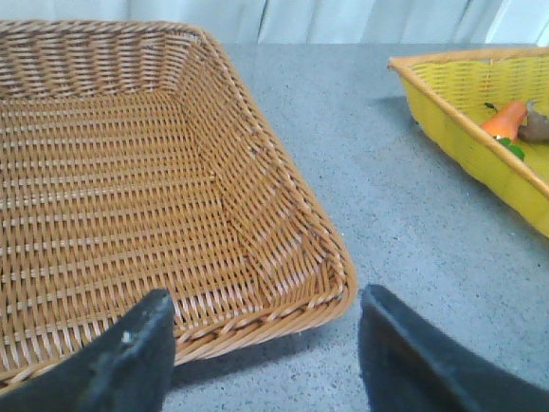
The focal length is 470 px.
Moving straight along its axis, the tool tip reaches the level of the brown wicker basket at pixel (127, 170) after 26.0 cm.
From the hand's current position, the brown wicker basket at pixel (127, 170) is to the left.
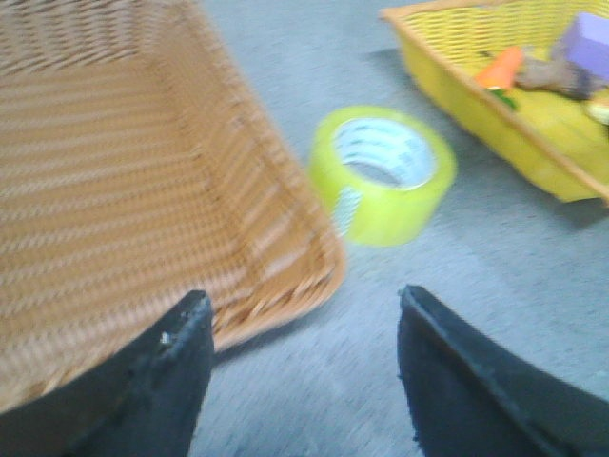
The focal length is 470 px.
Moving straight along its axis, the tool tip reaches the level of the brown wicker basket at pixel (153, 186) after 21.7 cm.
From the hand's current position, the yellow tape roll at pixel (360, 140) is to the right.
